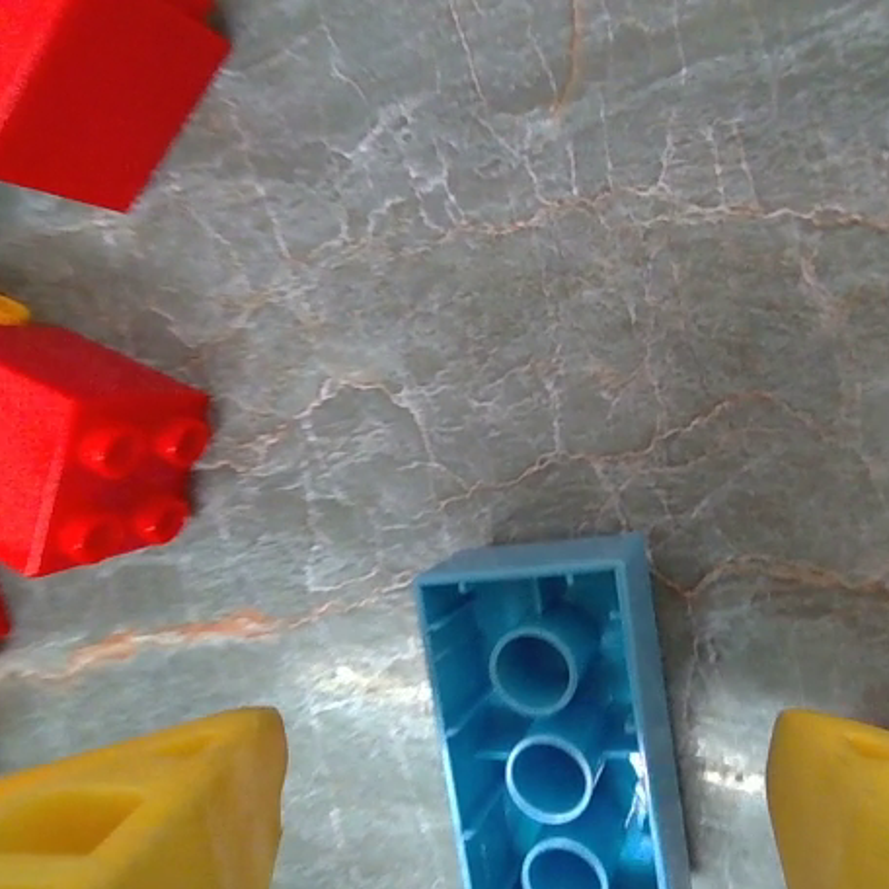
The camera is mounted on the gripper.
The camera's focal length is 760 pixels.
Suppose a camera move to centre the red lego located at (47, 449) is too large. Which side of centre will the red lego located at (47, 449) end up on, left or right?
a) right b) left
a) right
Using column numbers that increase to the right, is the column of the blue lego located at (542, 652) the bigger number compared with the red lego located at (47, 449)?
a) yes b) no
a) yes
With y measured upward from the image's bottom edge, is the y of the blue lego located at (542, 652) greater than the y of the red lego located at (47, 449)?
a) no b) yes
a) no
